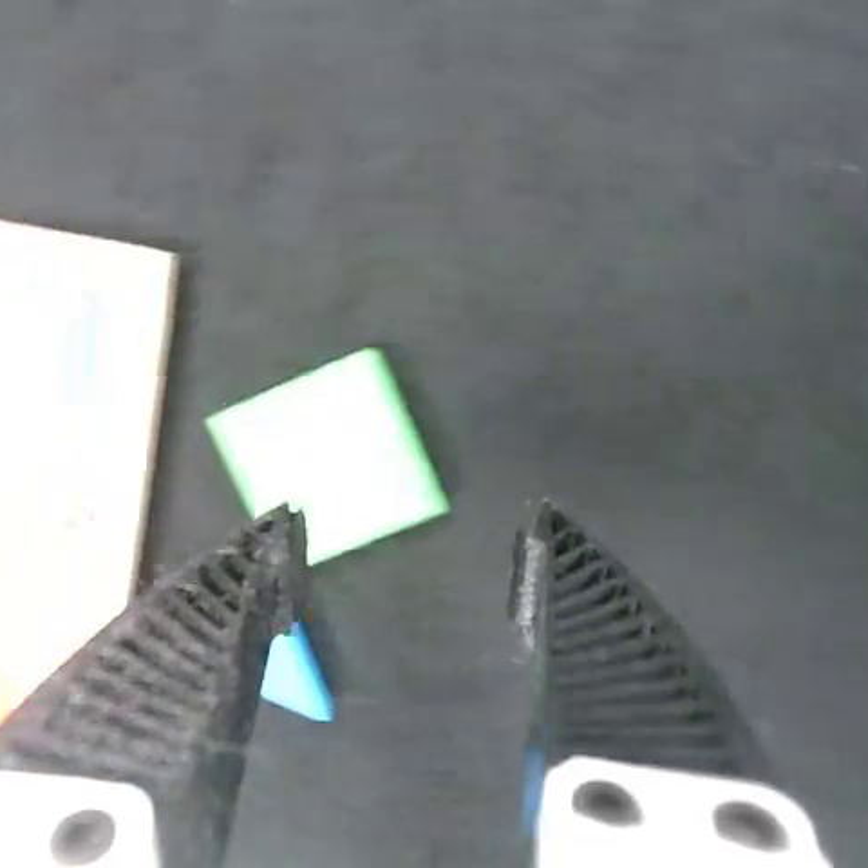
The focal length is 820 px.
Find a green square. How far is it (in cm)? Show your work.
Location: (326, 456)
Endpoints: (242, 500), (415, 426)
Apparent size = sqrt((415 - 242)^2 + (500 - 426)^2) = 188 px
Real size ≈ 3.8 cm
Distance from the camera = focal length * real size / apparent size = 820 * 3.8 / 188 = 16.6 cm
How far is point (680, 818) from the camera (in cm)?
7.3
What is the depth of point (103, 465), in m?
0.168
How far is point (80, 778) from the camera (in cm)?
7.7
